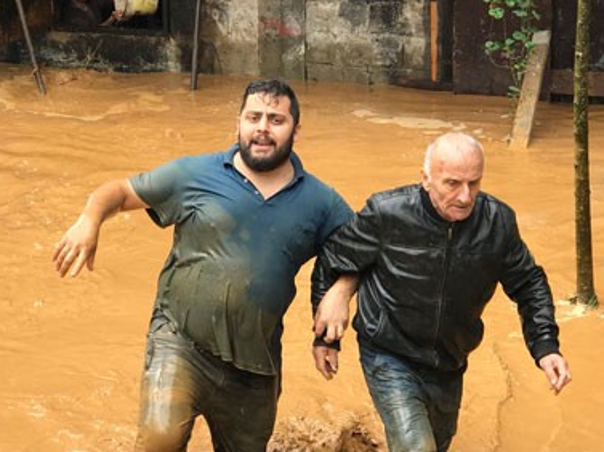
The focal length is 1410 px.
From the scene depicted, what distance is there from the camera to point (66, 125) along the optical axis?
12.8 metres

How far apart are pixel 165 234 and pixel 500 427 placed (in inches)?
145

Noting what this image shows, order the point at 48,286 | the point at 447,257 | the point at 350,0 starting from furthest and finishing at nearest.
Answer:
the point at 350,0 > the point at 48,286 > the point at 447,257

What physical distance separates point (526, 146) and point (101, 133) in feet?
12.3

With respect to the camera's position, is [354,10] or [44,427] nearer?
[44,427]

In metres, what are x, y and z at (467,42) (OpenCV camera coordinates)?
(1.58, -1.75, 13.42)

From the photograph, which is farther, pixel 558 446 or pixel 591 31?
pixel 591 31

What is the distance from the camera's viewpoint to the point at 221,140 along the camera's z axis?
1243 cm

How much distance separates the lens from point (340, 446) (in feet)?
20.6

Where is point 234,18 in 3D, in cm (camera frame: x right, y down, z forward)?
(-68, -210, 1427)

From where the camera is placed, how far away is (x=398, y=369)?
5726 mm

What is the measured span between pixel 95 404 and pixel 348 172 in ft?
14.7

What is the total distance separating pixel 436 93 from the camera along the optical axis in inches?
542

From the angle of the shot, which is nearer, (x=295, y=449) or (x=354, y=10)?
(x=295, y=449)

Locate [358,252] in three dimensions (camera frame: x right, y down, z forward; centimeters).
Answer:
(22, 11, 563)

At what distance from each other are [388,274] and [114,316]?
3449mm

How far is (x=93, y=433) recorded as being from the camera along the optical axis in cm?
703

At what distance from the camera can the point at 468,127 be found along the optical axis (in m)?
12.6

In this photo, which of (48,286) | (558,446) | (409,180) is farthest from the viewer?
(409,180)

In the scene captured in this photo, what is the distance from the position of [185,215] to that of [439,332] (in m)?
1.12

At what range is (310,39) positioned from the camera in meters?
14.1

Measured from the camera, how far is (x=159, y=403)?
5591mm

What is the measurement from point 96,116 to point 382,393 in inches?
313
